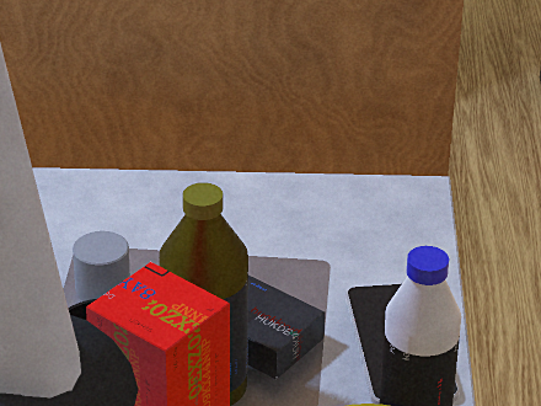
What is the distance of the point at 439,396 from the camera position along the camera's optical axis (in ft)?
4.269

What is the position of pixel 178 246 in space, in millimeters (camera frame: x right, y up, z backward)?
(-68, -33, -1297)

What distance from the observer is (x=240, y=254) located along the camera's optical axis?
1.309 metres

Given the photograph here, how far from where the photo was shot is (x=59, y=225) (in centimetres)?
156.8

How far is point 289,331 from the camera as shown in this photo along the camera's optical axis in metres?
1.405

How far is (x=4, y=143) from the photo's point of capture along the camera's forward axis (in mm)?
961

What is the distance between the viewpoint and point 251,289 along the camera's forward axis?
1448 millimetres

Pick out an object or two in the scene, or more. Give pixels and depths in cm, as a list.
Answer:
- bottle (422, 340): 126.4 cm
- cylinder (100, 263): 145.0 cm

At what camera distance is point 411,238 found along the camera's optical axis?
156.0 centimetres

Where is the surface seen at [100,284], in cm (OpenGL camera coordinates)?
(-14.4, -6.9, -146.2)

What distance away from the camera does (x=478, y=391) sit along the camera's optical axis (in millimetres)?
2386
